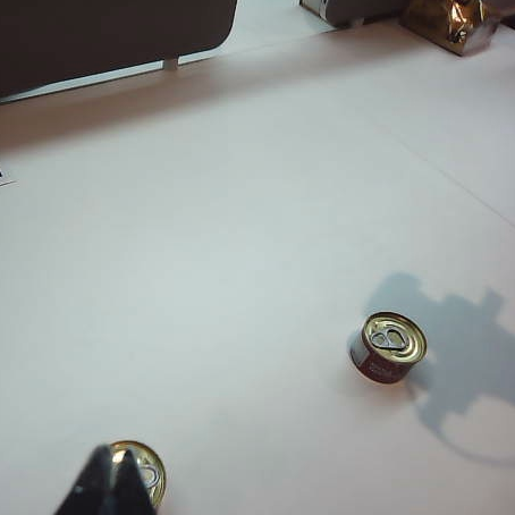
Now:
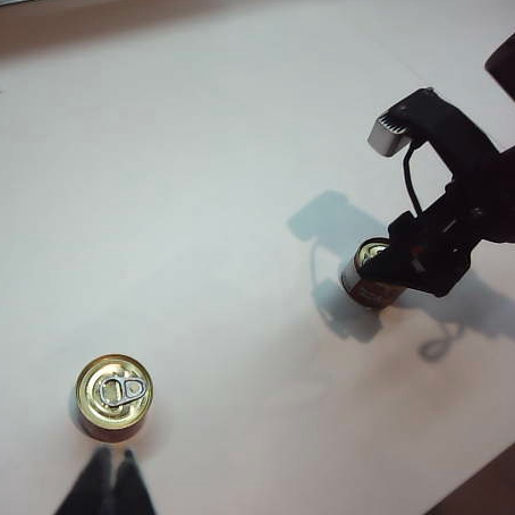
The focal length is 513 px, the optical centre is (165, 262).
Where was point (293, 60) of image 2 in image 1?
[289, 140]
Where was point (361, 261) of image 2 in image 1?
[368, 336]
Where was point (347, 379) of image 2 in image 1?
[362, 458]
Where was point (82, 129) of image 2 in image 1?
[90, 213]
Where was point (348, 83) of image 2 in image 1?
[343, 159]
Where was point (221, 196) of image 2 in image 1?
[226, 273]
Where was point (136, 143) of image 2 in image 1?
[142, 224]
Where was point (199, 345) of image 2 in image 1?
[210, 426]
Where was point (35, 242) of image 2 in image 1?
[46, 325]
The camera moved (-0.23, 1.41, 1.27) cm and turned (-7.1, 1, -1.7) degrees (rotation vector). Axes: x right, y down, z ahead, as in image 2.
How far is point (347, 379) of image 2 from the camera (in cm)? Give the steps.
In image 1: (362, 458)
Lens distortion: small
Without the rotation = (362, 458) rotated by (7.1, -1, 1.7) degrees = (340, 392)
Disparity in y = 392 − 379 = 13 px
Pixels from centre = 392 − 262 = 130 px
Depth = (focal length × move down − pixels from centre × move ahead) ÷ disparity = (513 × 1.41 − 130 × 1.27) ÷ 13 = (723.33 − 165.1) ÷ 13 = 558.23 ÷ 13 = 42.9 cm
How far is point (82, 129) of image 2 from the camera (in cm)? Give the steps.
In image 1: (90, 213)
Lens distortion: small
Without the rotation = (90, 213) rotated by (7.1, -1, 1.7) degrees = (82, 145)
Disparity in y = 145 − 129 = 16 px
Pixels from centre = 145 − 262 = -117 px
Depth = (focal length × move down − pixels from centre × move ahead) ÷ disparity = (513 × 1.41 − (-117) × 1.27) ÷ 16 = (723.33 − (-148.59)) ÷ 16 = 871.92 ÷ 16 = 54.5 cm
